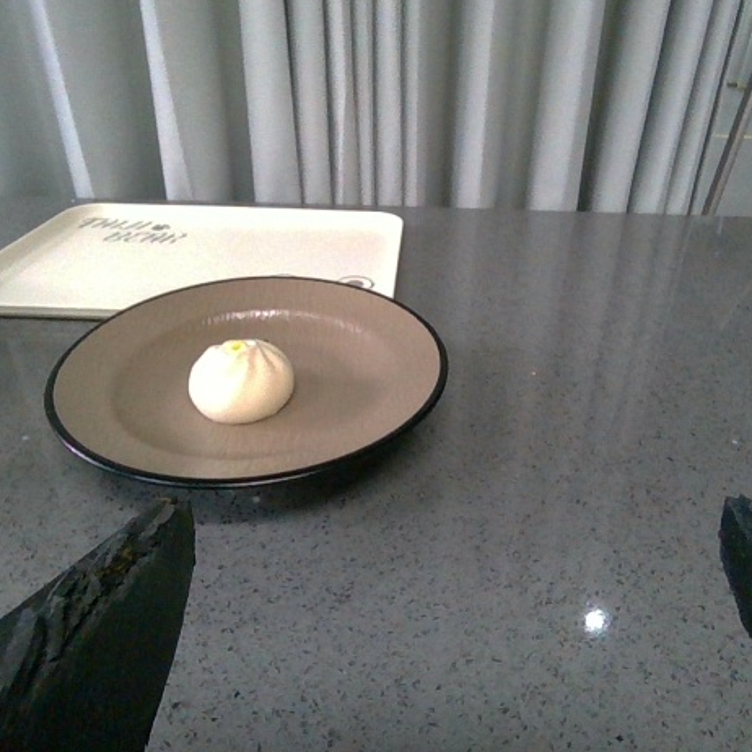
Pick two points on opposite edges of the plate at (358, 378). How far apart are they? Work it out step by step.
Physical size ≈ 21.2 cm
Edges: (46, 411), (444, 354)
Size in pixels = √((444 - 46)² + (411 - 354)²) = 402 px
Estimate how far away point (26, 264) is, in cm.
60.8
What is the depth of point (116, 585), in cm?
7.8
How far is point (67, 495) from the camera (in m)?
0.339
